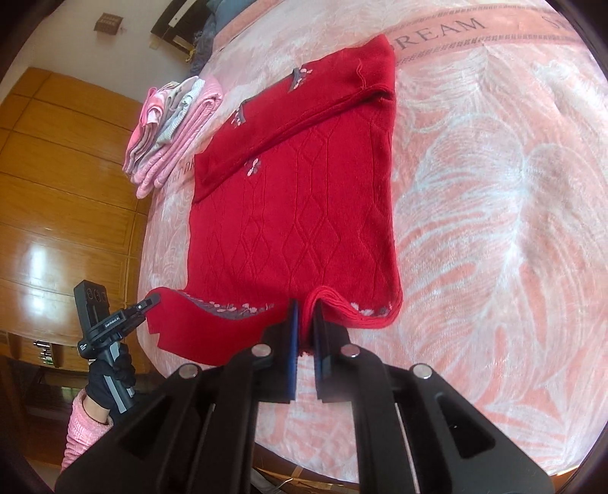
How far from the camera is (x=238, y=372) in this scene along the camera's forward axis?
0.068 meters

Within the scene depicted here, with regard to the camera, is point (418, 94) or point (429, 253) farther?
point (418, 94)

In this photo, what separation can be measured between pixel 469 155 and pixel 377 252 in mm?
133

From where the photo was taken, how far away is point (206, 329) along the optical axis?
0.202 meters

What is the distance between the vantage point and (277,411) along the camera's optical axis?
23.8 centimetres

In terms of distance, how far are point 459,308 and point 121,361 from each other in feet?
1.484

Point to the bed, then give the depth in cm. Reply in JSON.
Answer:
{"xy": [494, 228], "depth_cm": 14.6}

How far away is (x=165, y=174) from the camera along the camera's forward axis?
0.695 metres

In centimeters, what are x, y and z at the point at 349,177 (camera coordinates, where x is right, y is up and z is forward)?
(4.8, 7.9, 24.4)

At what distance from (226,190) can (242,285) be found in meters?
0.183

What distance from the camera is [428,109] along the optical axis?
19.5 centimetres

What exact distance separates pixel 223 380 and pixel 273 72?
1.917 feet

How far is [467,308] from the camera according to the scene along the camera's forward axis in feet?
0.495

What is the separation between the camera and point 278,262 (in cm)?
28.5

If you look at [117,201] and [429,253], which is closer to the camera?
[429,253]

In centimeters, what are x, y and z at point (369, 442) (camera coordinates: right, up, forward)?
(1.6, -4.9, 4.2)

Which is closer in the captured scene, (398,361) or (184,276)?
(398,361)

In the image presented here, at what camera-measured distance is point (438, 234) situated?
178 millimetres
